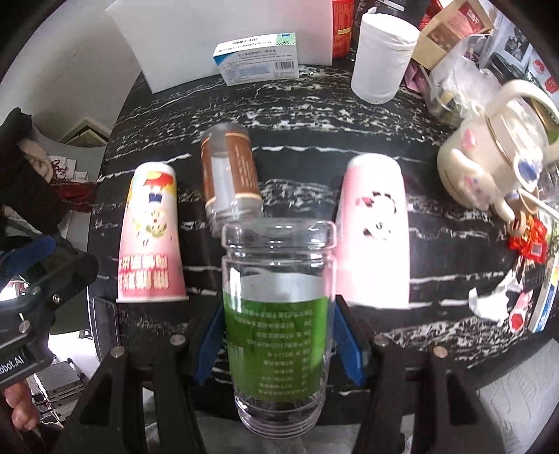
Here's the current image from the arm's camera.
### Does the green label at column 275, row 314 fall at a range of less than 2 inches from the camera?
No.

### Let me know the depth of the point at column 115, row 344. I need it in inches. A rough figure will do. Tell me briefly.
Estimated at 10 inches.

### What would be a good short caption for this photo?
A robotic gripper reaches for a container on a cluttered, dark marbled tabletop.

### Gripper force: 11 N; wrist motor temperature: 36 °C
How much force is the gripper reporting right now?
11 N

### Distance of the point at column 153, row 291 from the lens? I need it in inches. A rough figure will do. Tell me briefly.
Around 7 inches.

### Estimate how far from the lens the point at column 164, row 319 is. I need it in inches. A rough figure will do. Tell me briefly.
About 10 inches.

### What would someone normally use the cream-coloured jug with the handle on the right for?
Holding and pouring drinks

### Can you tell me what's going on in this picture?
A gripper with blue-lined fingers is around a clear container with a green label, above a dark marbled table that holds several other containers, a small box and a jug.

